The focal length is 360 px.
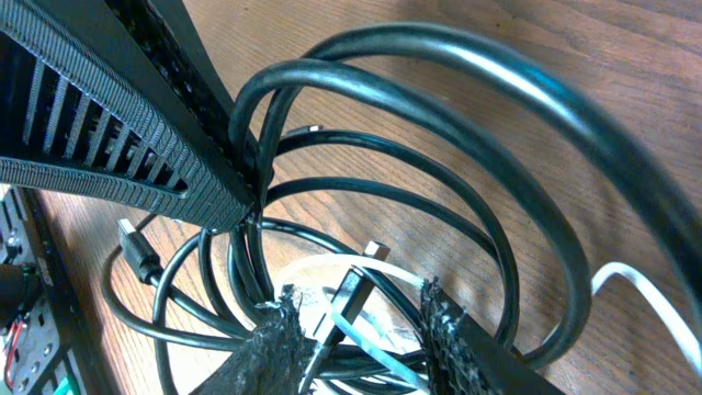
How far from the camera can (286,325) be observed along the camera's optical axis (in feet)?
0.29

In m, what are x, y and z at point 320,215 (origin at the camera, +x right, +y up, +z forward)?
(-0.018, -0.013, 0.243)

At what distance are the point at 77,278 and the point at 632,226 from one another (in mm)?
461

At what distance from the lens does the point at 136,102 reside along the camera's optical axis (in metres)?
0.07

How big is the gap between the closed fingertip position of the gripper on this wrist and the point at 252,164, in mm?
51

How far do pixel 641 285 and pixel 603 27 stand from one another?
13.6 cm

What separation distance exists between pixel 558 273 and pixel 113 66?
0.616 feet

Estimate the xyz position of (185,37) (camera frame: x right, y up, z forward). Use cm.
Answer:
(-4.2, 4.1, 9.1)

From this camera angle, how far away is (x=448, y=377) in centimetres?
6.0

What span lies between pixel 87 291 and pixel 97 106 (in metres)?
0.36

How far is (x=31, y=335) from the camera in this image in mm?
320

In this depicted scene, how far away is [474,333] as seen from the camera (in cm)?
6.7

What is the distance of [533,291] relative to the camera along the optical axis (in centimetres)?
17.1

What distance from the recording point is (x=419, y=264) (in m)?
0.20

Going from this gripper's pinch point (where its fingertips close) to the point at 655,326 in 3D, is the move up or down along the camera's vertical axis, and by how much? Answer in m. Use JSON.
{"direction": "down", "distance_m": 0.020}

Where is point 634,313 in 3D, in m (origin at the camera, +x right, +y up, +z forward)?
(0.123, -0.050, 0.151)

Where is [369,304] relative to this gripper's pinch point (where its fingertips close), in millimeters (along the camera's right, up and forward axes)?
(13, -29, 113)

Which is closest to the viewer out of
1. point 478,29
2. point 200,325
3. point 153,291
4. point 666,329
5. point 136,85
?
point 136,85

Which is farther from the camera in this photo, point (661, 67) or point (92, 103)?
point (661, 67)

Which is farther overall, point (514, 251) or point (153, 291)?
point (153, 291)

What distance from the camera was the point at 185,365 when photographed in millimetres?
262

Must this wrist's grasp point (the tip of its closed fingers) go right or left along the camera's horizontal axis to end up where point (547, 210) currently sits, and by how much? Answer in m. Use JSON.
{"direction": "right", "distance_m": 0.039}

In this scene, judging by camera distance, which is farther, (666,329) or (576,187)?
(576,187)

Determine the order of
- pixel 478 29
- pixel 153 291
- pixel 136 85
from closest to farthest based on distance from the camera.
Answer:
1. pixel 136 85
2. pixel 478 29
3. pixel 153 291

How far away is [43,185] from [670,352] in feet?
0.73

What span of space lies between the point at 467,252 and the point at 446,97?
0.10 metres

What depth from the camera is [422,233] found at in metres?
0.20
